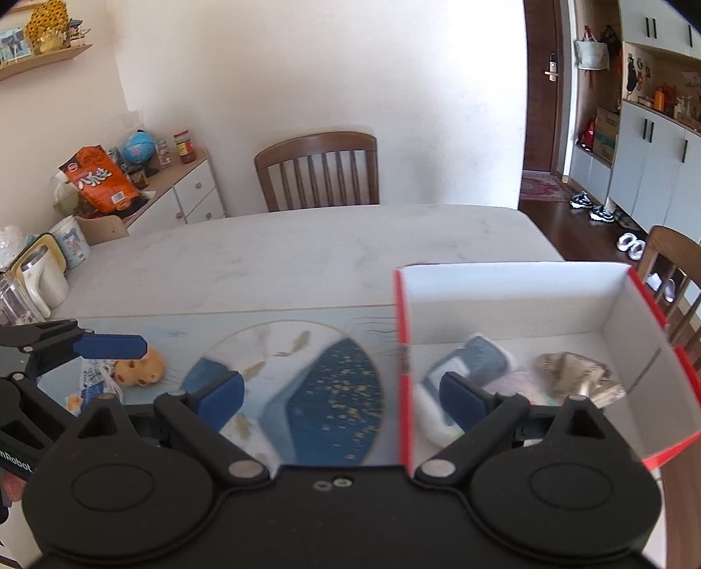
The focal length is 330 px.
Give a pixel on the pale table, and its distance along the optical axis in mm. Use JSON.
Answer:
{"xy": [307, 245], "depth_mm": 552}

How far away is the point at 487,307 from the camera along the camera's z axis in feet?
1.045

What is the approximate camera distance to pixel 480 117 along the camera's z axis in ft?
3.289

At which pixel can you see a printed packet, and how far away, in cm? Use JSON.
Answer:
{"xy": [90, 388], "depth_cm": 34.8}

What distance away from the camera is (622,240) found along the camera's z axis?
5.087 feet

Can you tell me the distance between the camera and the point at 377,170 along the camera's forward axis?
1132mm

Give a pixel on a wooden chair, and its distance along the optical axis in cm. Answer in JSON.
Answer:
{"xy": [318, 171], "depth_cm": 117.2}

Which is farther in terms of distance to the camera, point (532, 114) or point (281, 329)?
point (532, 114)

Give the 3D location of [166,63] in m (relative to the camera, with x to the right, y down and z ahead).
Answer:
(-0.695, -0.937, 0.893)

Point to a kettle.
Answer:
(42, 276)

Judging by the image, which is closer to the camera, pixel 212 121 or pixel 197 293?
pixel 197 293

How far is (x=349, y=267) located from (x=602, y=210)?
2425mm

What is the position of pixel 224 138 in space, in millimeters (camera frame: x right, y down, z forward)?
(-471, -646, 1134)

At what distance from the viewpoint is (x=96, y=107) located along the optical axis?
826 millimetres

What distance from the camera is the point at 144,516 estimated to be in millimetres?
38

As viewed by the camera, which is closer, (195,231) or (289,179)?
(195,231)

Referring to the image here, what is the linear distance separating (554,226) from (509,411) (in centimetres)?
232.3

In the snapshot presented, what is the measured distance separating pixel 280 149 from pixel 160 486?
3.852ft

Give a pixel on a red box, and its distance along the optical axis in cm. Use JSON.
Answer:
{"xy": [405, 372], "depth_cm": 22.4}

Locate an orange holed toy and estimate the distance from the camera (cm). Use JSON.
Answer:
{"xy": [140, 372], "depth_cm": 33.6}

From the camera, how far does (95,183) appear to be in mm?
671

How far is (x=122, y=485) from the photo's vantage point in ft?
0.141

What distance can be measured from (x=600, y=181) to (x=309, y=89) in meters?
2.271
